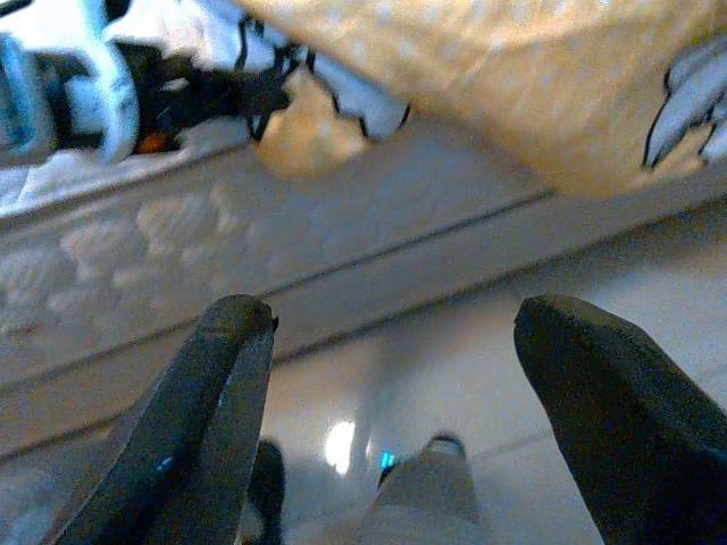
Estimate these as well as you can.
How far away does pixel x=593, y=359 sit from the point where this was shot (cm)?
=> 7.4
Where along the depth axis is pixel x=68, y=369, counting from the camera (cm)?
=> 55.2
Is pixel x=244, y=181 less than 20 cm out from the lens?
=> no
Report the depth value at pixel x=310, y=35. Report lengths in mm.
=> 293
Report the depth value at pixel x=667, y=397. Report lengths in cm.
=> 6.3
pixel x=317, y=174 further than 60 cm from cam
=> no
